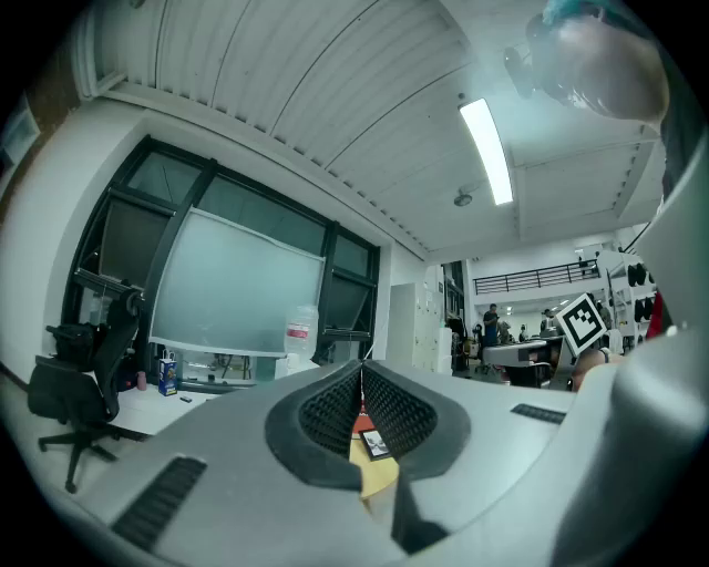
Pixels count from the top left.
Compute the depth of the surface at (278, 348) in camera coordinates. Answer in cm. 163.0 centimeters.
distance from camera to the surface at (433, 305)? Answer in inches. The camera is 96.7 inches from the surface at (433, 305).
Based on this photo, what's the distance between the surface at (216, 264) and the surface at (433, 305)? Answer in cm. Roughly 281.1 centimeters.
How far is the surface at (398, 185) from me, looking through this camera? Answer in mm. Approximately 1881 millimeters.
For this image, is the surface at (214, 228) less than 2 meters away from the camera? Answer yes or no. Yes.
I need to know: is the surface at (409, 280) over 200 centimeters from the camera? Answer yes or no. Yes.
